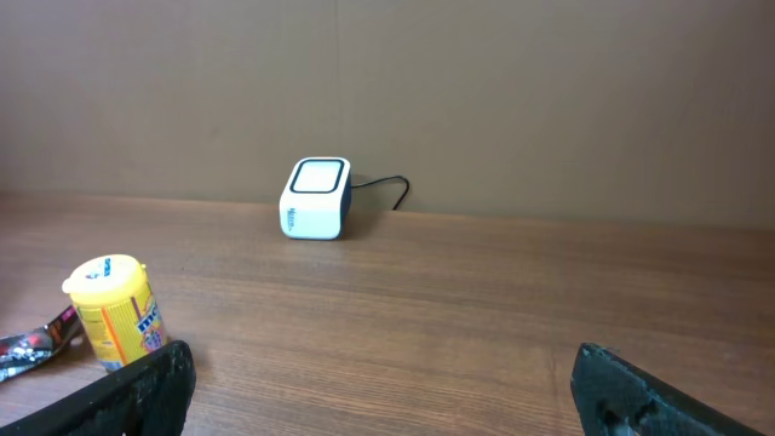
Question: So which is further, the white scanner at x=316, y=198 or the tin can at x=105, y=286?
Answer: the white scanner

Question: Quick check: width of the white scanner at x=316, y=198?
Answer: 100 mm

